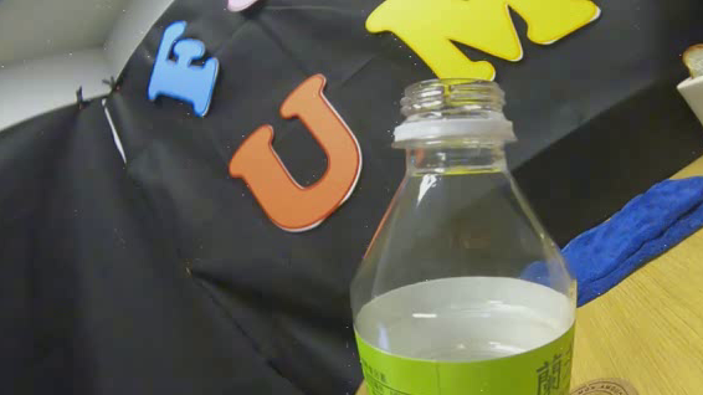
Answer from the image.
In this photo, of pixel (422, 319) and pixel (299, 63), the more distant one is pixel (299, 63).
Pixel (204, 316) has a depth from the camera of 0.785 metres.
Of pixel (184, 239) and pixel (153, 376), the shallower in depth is pixel (153, 376).
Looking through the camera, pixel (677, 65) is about 0.467 metres away.
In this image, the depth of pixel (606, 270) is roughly 0.364 metres.
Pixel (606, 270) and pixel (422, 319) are 0.389 metres apart.
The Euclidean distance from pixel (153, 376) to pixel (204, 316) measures 0.188 metres.
